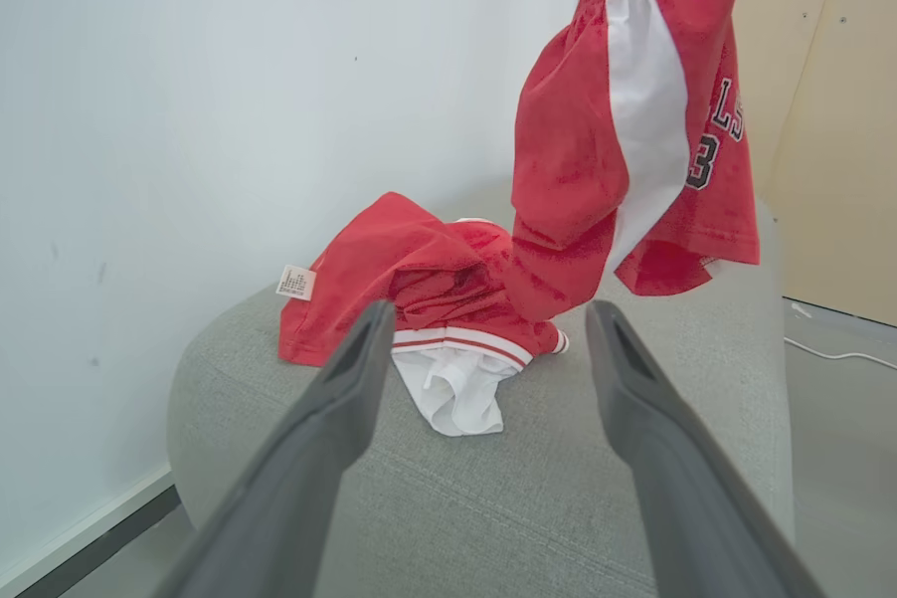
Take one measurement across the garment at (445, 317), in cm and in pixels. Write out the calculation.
True size ≈ 20.6 cm
Endpoints: (318, 259), (532, 357)
Size in pixels = √((532 − 318)² + (357 − 259)²) = 235 px
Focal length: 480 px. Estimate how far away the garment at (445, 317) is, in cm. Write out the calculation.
Depth = focal length × true size / size in pixels = 480 × 20.6 / 235 = 42.1 cm
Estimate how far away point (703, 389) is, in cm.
41.8
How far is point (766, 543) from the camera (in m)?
0.063
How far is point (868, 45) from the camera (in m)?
0.998
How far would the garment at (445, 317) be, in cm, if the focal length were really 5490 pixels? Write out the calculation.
Depth = focal length × true size / size in pixels = 5490 × 20.6 / 235 = 481.3 cm
